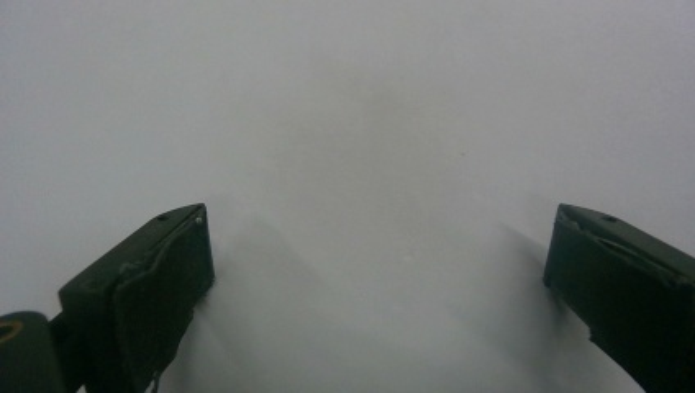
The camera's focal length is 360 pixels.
Q1. what depth is the point at [151, 41] at
A1. 14.4 centimetres

Q2. Find the depth of the point at [369, 333].
A2. 10.6 centimetres

Q3. Is the point at [149, 284] farther from the camera than the point at [433, 290]? (Y/N)
A3. N

Q4. is the point at [54, 51] behind the point at [523, 248] depth-wise
(Y/N)
A4. Y

Q5. Distance from the point at [476, 27] to the point at [151, 41]?
A5. 13.2 centimetres

Q6. Estimate how far from the lens the point at [476, 27] is.
A6. 14.4 centimetres

Q7. How far is the point at [369, 333] to the point at [149, 284]?
A7. 6.5 centimetres

